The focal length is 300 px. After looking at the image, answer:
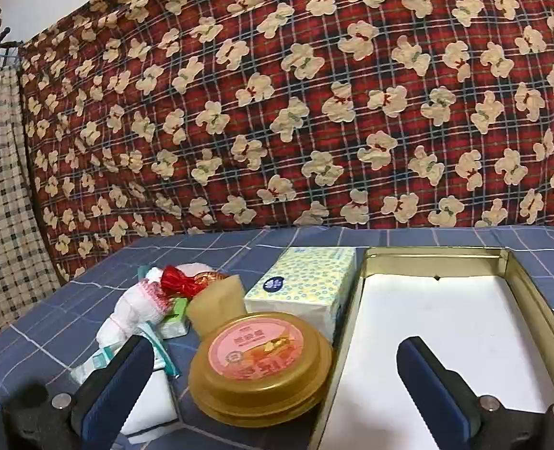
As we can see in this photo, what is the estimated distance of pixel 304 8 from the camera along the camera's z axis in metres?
0.440

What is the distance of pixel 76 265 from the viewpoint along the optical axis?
85.8 centimetres

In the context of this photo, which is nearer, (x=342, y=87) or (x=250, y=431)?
(x=250, y=431)

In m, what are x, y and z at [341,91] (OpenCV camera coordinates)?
(0.113, -0.239, 0.477)

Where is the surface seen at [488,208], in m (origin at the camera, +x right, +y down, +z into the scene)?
(0.417, -0.043, 0.476)

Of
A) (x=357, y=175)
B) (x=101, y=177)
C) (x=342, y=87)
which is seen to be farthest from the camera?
(x=101, y=177)

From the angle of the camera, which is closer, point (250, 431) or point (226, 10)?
point (250, 431)

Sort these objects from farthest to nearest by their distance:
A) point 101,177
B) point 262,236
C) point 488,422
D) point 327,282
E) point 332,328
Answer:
point 101,177
point 262,236
point 327,282
point 332,328
point 488,422

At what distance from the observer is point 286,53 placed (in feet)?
1.551

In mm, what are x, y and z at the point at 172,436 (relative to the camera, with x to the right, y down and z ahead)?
(-85, 168, 182)

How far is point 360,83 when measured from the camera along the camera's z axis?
0.464 metres

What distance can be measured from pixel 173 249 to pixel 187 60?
41.3 centimetres

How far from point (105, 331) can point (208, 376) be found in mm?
158

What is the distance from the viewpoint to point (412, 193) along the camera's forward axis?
521 millimetres

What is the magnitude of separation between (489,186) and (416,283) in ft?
1.022

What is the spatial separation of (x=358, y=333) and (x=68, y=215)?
0.970 meters

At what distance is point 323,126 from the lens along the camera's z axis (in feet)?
1.674

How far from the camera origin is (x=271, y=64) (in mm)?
487

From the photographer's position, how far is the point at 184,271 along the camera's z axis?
0.415 meters

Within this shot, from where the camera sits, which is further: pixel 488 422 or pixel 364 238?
pixel 364 238

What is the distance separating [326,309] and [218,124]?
0.437 meters

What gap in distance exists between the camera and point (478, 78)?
1.313ft

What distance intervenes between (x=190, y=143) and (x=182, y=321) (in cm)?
40.3
